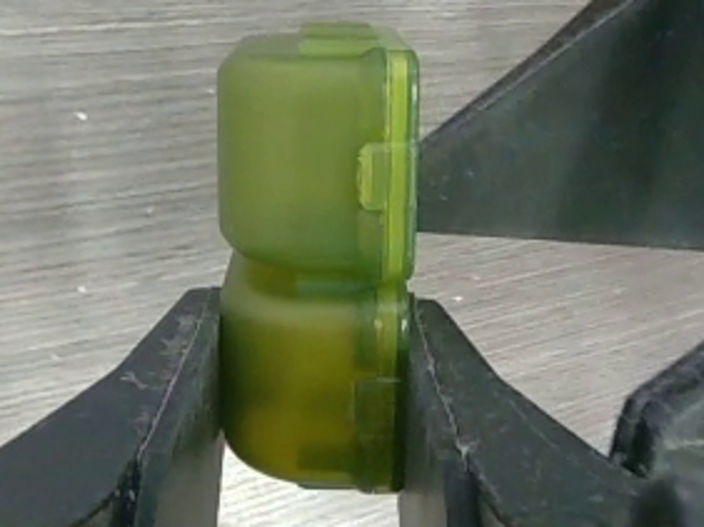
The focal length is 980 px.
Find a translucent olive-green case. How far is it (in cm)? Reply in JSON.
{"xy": [313, 101], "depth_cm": 11.2}
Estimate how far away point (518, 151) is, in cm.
17.7
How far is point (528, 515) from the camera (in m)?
0.07
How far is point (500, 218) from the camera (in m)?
0.18
